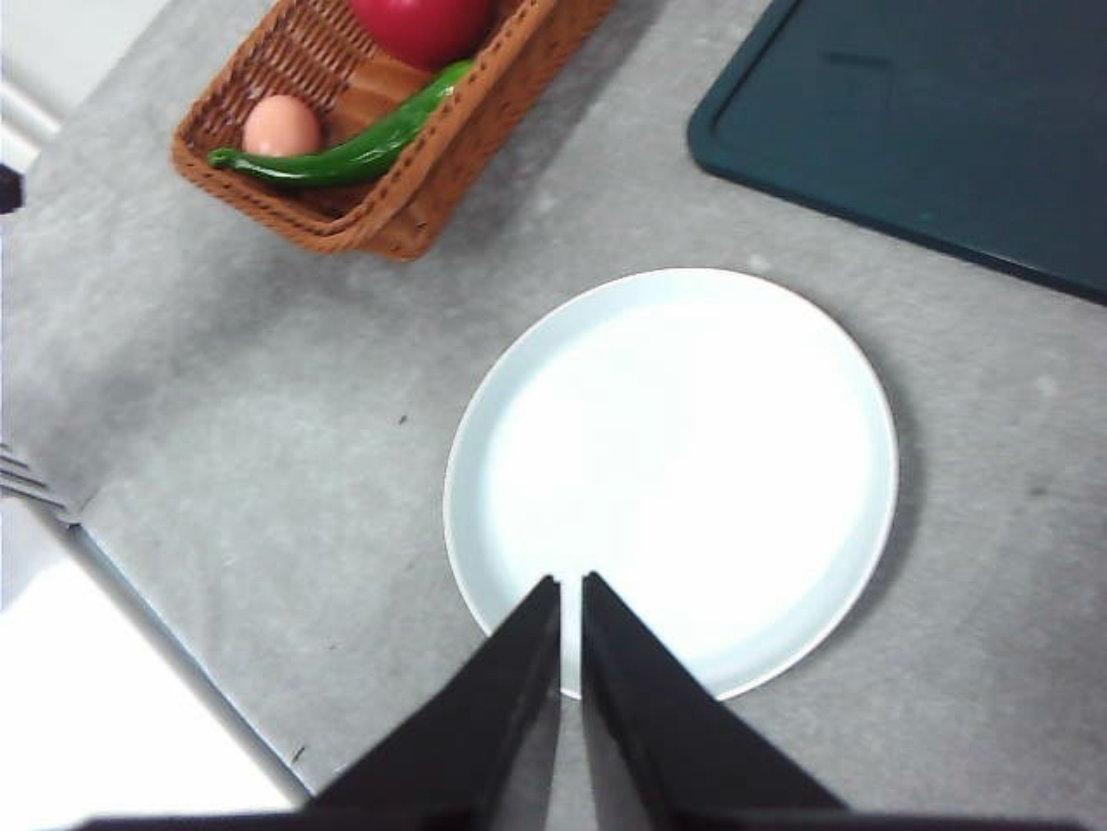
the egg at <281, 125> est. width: 4.2 centimeters
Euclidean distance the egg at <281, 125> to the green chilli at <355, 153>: 5.8 centimeters
